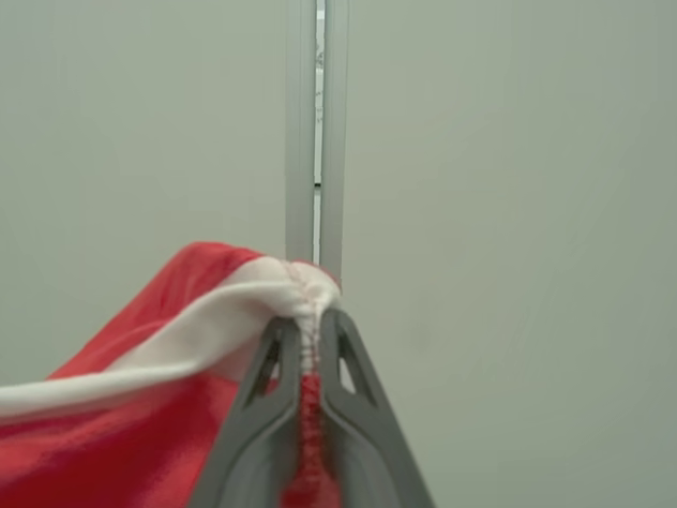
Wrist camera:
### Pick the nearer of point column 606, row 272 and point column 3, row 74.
point column 606, row 272

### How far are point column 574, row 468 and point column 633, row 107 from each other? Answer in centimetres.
about 43.3cm

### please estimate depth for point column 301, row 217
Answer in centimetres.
about 71.3cm

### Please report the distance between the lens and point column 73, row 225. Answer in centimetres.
about 77.6cm

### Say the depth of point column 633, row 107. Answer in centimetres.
about 63.4cm

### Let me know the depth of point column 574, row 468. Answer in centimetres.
about 66.2cm

